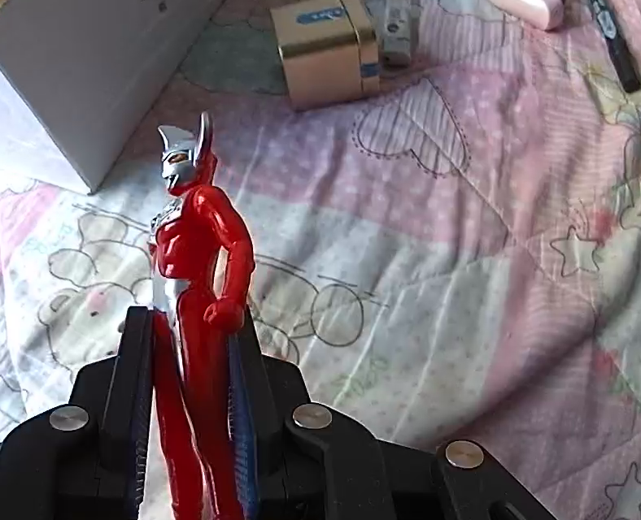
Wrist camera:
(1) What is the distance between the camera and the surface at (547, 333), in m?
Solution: 0.203 m
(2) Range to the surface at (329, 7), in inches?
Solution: 9.7 in
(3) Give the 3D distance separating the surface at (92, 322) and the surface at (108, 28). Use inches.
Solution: 6.0 in
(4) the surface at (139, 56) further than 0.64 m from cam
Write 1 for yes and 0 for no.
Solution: 0
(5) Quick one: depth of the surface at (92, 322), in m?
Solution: 0.220 m
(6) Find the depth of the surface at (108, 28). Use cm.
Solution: 22.2 cm
